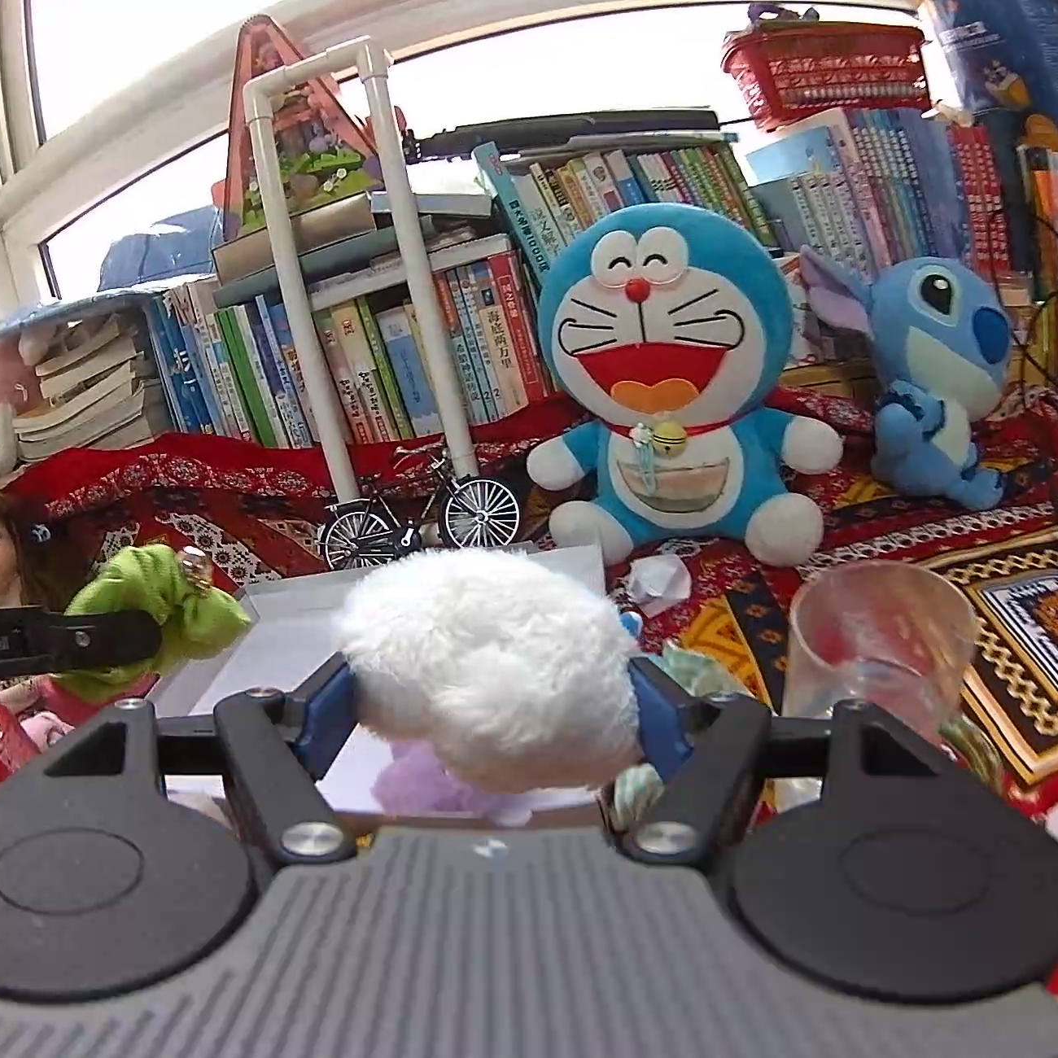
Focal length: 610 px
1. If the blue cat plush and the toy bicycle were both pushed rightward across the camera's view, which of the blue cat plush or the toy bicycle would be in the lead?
the blue cat plush
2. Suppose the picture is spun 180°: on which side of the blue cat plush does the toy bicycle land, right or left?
right
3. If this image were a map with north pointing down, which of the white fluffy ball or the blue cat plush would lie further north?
the white fluffy ball
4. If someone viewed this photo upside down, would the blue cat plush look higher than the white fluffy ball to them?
no
